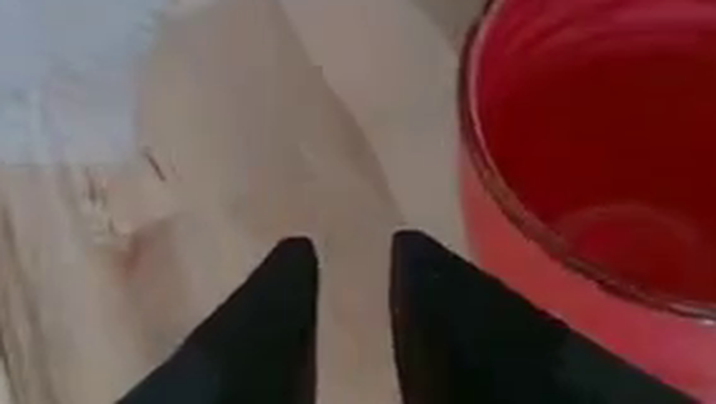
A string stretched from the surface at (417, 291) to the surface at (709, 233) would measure 6.1 in.
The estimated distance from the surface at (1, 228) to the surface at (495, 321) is 8.8 in.
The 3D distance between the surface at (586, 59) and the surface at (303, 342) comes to 5.3 in.
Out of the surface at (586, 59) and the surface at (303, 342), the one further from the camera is the surface at (586, 59).
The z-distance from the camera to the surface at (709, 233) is 8.7 in.
